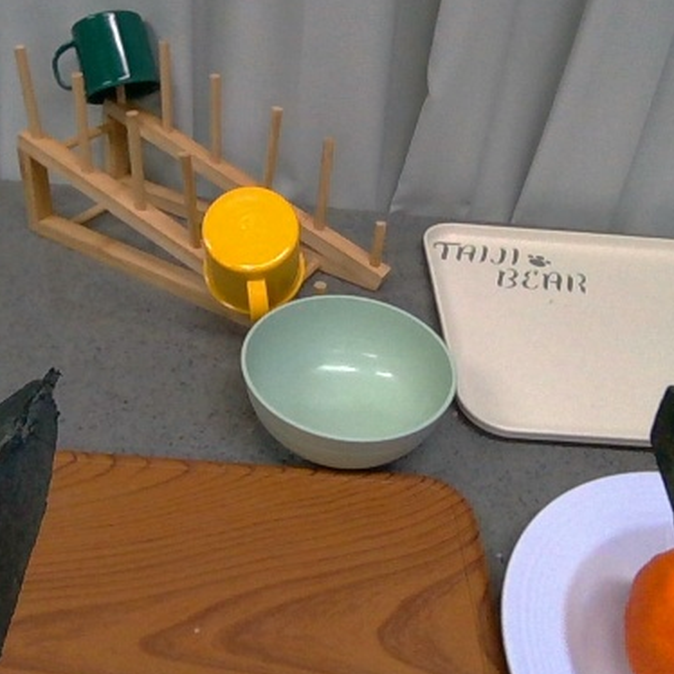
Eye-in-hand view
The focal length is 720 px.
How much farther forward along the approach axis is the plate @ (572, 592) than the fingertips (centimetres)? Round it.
It's 16 centimetres.

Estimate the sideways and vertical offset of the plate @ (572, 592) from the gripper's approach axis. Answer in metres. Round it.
You'd move 0.14 metres right and 0.26 metres down.

